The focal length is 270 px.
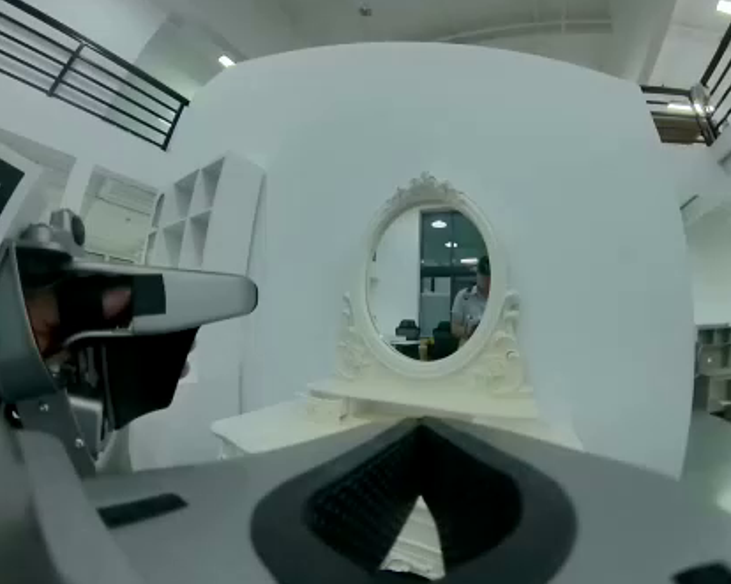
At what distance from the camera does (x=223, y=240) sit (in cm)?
132.2

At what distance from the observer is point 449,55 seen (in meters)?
0.953

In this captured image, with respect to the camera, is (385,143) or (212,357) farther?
(212,357)

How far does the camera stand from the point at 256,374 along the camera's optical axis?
1316 mm

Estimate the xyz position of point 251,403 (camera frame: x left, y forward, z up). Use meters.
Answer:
(0.601, 1.322, -0.569)

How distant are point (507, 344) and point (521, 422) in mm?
232

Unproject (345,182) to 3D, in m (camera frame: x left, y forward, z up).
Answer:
(0.100, 1.143, 0.483)

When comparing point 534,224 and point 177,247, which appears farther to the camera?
point 177,247

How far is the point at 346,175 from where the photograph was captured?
1143 mm

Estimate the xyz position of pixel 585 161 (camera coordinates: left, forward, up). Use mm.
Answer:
(-716, 642, 446)

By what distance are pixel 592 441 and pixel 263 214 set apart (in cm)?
173.6

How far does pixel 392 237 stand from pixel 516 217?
45.1 cm

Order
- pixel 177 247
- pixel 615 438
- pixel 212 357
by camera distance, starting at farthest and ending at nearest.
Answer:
pixel 177 247, pixel 212 357, pixel 615 438

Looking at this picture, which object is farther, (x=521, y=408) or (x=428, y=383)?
(x=428, y=383)

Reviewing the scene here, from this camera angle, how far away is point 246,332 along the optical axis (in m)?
1.387

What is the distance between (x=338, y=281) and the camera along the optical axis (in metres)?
1.105

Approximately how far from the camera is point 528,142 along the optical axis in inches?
29.32

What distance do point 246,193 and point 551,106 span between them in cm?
151.7

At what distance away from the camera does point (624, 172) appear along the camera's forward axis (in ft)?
1.874

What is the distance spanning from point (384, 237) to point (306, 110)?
1011 mm

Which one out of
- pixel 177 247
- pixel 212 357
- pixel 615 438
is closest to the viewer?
pixel 615 438

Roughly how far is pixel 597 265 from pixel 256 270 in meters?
1.487

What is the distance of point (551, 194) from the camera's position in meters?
0.695
